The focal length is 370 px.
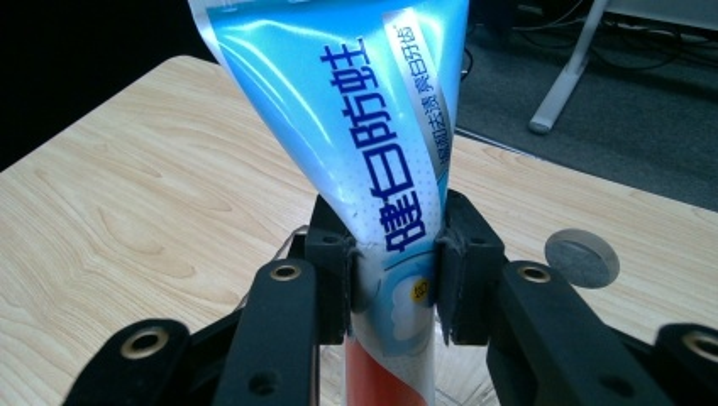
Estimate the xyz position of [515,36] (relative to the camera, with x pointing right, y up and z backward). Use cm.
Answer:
(68.0, 72.0, -158.2)

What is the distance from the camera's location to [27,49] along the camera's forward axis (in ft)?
2.240

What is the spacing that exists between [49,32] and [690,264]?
1.011 meters

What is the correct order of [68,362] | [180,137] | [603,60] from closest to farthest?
[68,362] → [180,137] → [603,60]

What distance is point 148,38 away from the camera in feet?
2.950

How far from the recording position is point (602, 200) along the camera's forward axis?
0.974ft

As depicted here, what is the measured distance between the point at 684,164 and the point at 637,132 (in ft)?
0.535

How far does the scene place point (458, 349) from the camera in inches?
9.42

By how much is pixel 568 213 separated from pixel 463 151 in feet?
0.341

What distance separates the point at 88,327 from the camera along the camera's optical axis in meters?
0.276

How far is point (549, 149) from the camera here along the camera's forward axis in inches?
46.08

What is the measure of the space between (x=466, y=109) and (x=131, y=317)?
127.6 centimetres

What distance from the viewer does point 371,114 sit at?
81mm

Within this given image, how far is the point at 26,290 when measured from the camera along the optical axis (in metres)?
0.303

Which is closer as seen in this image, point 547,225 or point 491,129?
point 547,225

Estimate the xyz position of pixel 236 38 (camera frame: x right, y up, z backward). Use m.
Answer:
(-0.025, 0.034, -0.076)

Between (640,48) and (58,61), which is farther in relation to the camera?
(640,48)

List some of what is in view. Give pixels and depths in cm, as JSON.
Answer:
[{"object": "round grey disc", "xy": [581, 257], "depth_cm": 27.7}, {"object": "tube", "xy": [356, 109], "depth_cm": 8.0}]
